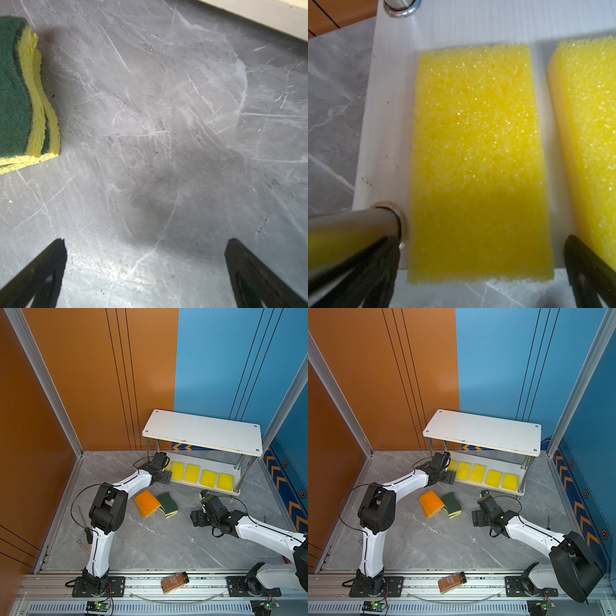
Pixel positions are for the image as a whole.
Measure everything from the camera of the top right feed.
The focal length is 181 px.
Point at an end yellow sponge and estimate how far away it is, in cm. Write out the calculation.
Pixel: (479, 164)
Edges: (412, 164), (544, 162)
Size in the image = √((544 - 412)² + (164 - 162)²) = 132 px
True size ≈ 6.6 cm
Depth = focal length · true size / size in the image = 181 · 6.6 / 132 = 9.0 cm
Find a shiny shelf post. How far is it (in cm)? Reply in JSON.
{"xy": [314, 237], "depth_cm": 5.7}
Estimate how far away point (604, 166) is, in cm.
8.4
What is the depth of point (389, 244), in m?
0.086
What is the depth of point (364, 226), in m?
0.079
